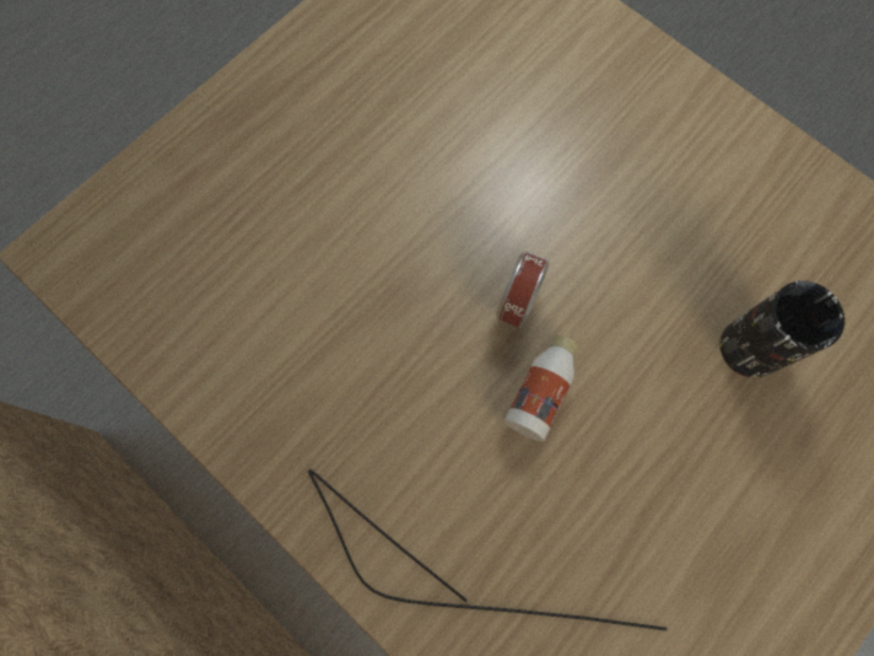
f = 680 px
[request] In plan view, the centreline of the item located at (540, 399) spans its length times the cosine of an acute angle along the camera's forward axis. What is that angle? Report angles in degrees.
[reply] 25
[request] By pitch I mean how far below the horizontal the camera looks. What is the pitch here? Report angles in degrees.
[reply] 73
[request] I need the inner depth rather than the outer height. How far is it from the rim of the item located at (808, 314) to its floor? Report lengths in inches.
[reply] 5.0
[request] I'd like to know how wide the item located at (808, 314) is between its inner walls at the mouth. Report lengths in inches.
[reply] 2.6
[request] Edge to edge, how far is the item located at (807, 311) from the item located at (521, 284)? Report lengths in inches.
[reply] 8.8
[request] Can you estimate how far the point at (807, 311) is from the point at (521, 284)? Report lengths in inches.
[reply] 12.3
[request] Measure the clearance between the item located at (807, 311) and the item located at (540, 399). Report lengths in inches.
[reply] 6.9
